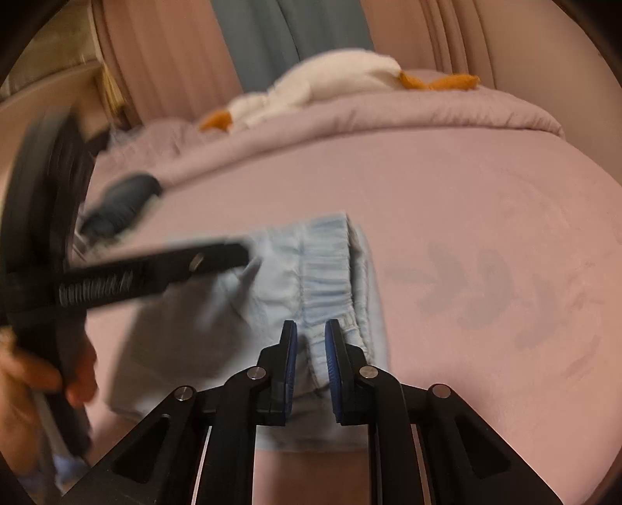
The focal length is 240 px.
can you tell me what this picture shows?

a light blue piece of clothing with an elastic waistband lies folded on pink bedding, with black gripper jaws in front of it and a white plush toy in the background.

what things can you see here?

there's a folded light blue garment, a pink bed with bedding, a white plush toy with orange feet, a dark rounded item, black grippers and part of a hand.

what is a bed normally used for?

it's used for sleeping or resting on.

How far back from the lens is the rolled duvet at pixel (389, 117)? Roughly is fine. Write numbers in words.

Four hundred twenty-nine millimetres

